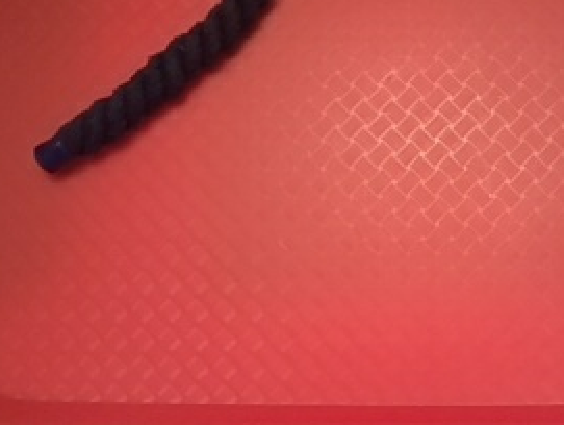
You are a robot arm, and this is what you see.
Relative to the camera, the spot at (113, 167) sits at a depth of 31.1cm.
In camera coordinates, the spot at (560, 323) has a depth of 26.9cm.
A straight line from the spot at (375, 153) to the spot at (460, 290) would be 6.8cm long.
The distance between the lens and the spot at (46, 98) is 32.0cm.
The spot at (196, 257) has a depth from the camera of 30.0cm.
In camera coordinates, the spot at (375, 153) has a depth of 29.3cm.
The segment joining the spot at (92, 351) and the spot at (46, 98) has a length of 11.2cm.
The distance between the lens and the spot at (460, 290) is 27.8cm.
